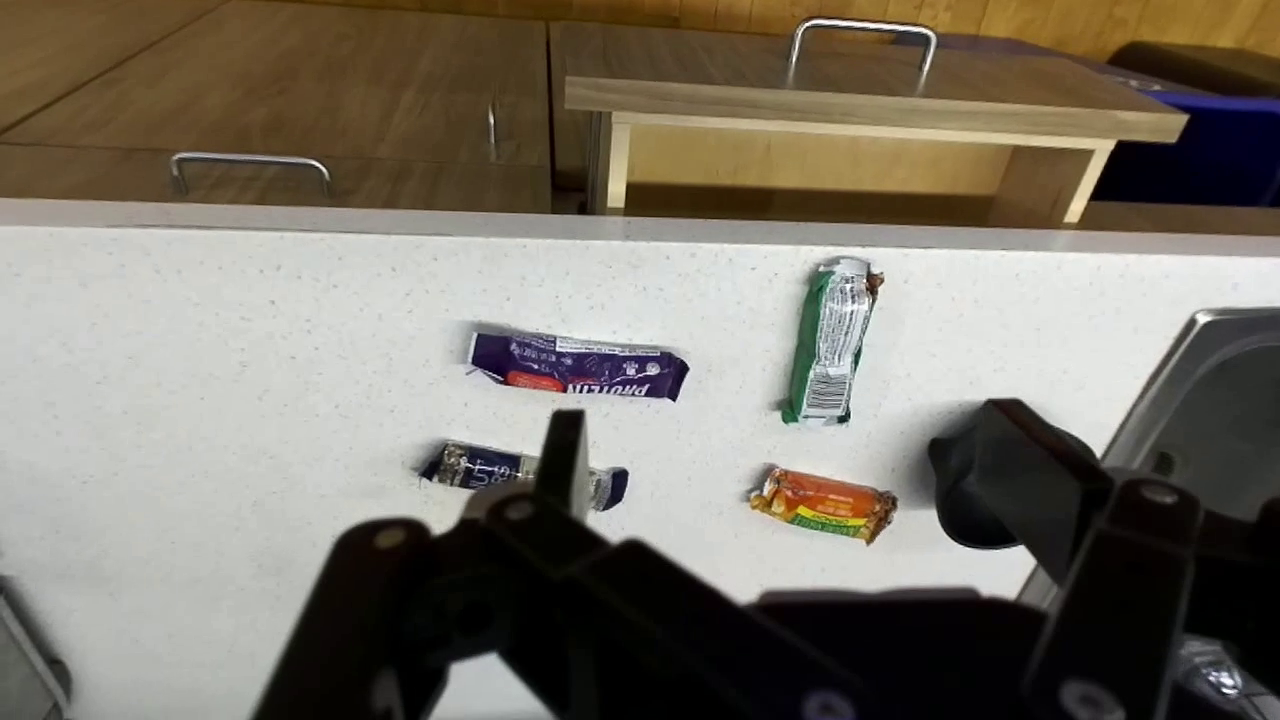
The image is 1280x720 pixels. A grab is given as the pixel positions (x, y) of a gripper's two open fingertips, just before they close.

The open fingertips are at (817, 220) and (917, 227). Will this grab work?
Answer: No

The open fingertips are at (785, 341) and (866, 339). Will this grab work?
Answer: Yes

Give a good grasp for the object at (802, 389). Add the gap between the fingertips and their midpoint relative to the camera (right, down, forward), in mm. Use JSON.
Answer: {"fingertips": [[770, 367], [880, 311]], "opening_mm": 85, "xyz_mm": [126, -8, 515]}

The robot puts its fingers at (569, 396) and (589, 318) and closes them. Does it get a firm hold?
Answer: Yes

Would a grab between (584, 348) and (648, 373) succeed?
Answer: No

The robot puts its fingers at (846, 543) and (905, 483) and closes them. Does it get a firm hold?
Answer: No

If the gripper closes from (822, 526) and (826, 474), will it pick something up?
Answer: Yes

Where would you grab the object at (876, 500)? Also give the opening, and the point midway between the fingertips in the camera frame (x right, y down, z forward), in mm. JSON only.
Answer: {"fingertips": [[802, 531], [858, 467]], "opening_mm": 82, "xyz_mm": [154, 126, 615]}

